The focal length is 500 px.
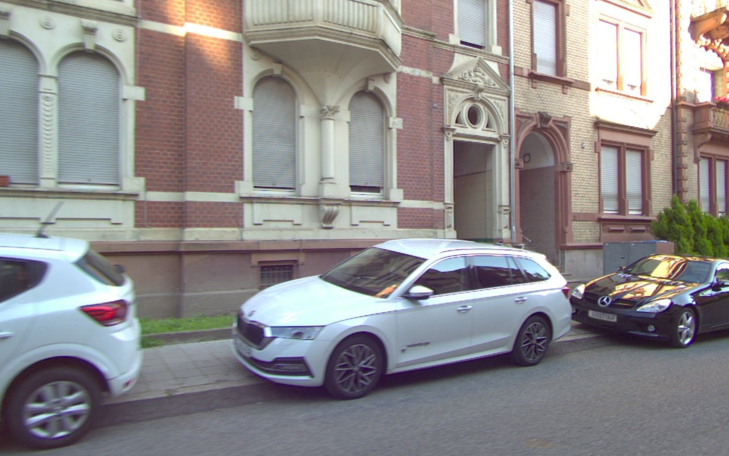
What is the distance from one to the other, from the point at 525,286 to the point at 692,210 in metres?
12.4

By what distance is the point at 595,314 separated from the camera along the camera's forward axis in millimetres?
8099

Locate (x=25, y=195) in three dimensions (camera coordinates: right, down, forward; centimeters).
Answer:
(-538, -50, 789)

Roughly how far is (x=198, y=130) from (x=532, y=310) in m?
6.33

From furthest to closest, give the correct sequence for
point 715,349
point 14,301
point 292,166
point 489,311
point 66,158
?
point 292,166
point 66,158
point 715,349
point 489,311
point 14,301

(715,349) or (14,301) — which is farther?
(715,349)

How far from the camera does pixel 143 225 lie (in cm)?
876

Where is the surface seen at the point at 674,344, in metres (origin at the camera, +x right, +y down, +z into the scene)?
(4.62, 1.66, 7.58)

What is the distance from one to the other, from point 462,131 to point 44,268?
34.7ft

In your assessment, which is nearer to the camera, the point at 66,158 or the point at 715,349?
the point at 715,349

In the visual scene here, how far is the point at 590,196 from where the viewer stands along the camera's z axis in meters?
15.3

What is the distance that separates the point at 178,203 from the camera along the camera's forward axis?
910 centimetres

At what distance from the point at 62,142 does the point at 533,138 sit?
12.5 m

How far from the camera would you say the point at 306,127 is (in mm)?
10203

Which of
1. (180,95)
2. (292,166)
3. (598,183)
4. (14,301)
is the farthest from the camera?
(598,183)

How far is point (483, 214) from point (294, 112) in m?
6.17

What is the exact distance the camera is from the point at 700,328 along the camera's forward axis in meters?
9.01

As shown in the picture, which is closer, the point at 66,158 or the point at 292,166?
the point at 66,158

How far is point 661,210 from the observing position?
15.6m

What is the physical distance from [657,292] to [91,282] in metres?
7.63

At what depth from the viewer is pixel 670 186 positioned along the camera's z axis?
17.5m

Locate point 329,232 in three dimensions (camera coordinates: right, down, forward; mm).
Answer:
(-731, 82, 10350)

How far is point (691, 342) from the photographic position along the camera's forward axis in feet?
25.0
